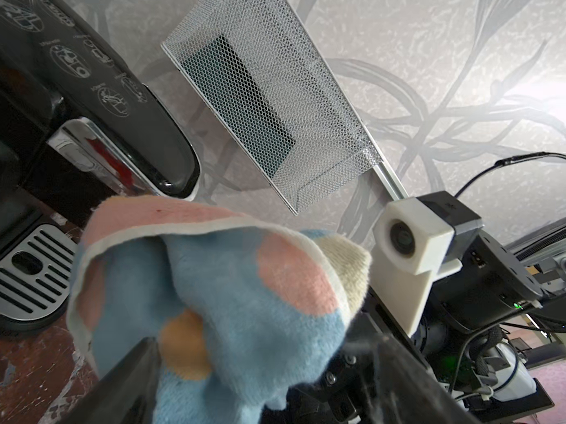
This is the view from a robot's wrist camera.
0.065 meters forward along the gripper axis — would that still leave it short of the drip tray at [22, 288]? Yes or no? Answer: Yes
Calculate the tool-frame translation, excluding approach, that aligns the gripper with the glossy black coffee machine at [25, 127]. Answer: Left 0.146 meters, then up 0.047 meters
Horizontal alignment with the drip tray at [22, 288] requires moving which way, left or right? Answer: left
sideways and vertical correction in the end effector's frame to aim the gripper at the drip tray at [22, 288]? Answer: Left 0.245 meters, then down 0.115 meters
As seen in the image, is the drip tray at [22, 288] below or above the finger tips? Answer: Above
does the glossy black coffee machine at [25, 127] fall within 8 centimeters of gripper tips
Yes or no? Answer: No
